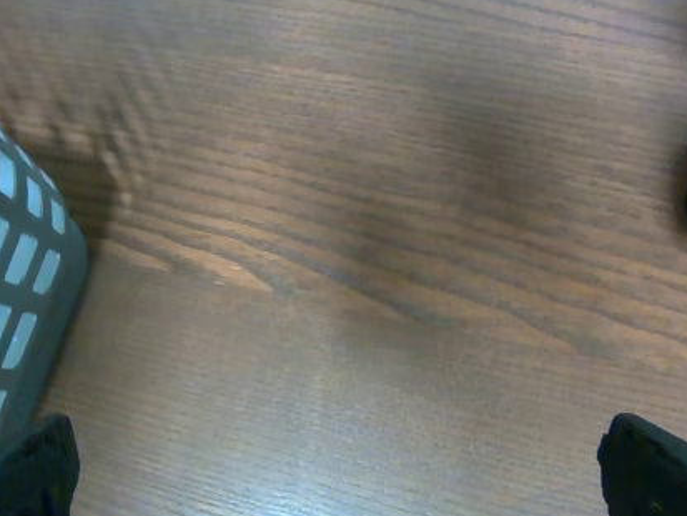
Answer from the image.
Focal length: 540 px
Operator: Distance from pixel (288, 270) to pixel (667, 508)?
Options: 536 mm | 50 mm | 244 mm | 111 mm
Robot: 244 mm
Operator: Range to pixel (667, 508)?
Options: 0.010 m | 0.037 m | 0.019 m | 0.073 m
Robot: 0.073 m
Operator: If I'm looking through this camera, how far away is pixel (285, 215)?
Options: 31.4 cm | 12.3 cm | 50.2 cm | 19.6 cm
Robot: 31.4 cm
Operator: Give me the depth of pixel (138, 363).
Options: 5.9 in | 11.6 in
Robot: 11.6 in
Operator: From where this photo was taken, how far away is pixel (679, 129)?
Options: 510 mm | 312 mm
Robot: 312 mm
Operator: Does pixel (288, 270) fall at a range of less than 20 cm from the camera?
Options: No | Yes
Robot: No
